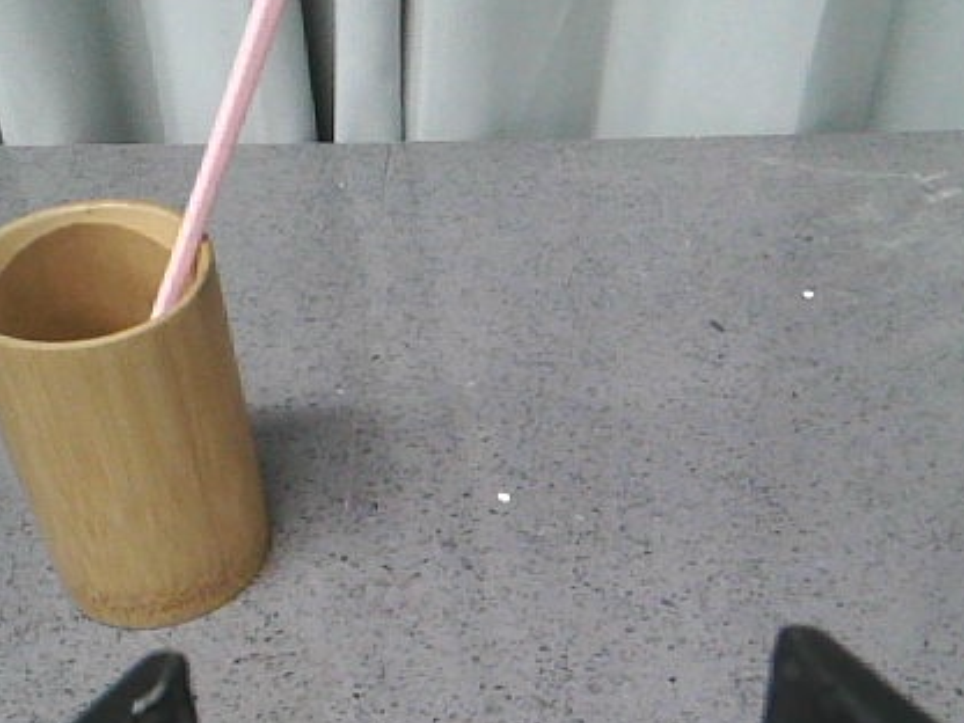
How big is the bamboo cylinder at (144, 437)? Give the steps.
True span ~ 14.8 cm
Endpoints: (54, 209), (212, 608)
Span in the image = sqrt((212 - 54)**2 + (608 - 209)**2) = 429 px
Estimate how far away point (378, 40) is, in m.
0.651
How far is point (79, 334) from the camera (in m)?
0.401
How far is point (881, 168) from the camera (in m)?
0.655
